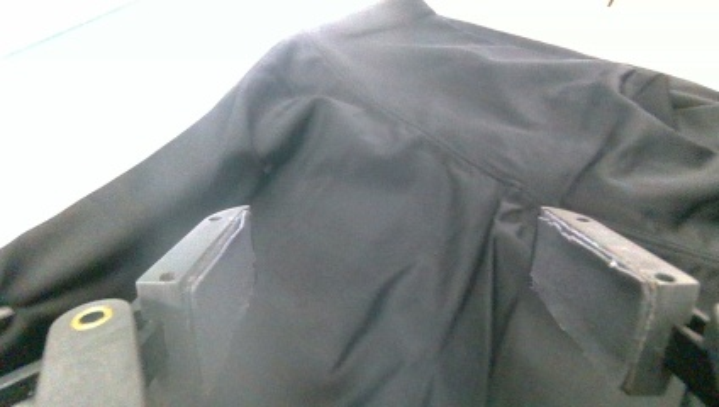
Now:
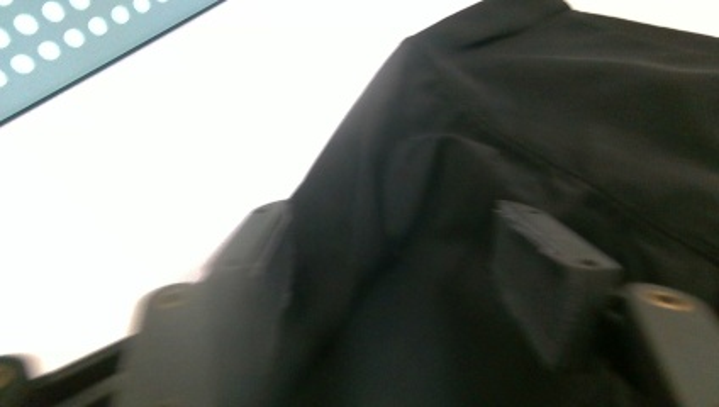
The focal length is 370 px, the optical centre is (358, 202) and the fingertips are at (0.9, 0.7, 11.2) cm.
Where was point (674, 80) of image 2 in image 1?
[500, 64]
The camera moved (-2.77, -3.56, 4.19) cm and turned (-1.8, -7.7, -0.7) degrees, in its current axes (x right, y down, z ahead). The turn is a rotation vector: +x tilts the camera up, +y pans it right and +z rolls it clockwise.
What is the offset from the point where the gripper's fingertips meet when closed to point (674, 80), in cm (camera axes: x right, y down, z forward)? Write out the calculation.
In image 1: (500, 64)
Lens distortion: small
Without the rotation = (500, 64) rotated by (1.8, 7.7, 0.7) degrees = (565, 43)
Disparity in x = 565 - 674 = -109 px
Pixels from centre = 565 - 358 = 207 px
Depth = (focal length * move right - pixels from centre * move ahead) / disparity = (370 * (-2.77) - 207 * 4.19) / (-109) = (-1024.9 - 867.33) / (-109) = -1892.23 / (-109) = 17.4 cm
Right of the camera ~ 15.0 cm
Down from the camera ~ -5.8 cm
From the fingertips = (right, down, depth) - fingertips = (15.0, -5.8, 17.4) - (0.9, 0.7, 11.2) = (14.1, -6.5, 6.2) cm
Would the fingertips close on that exact spot? no
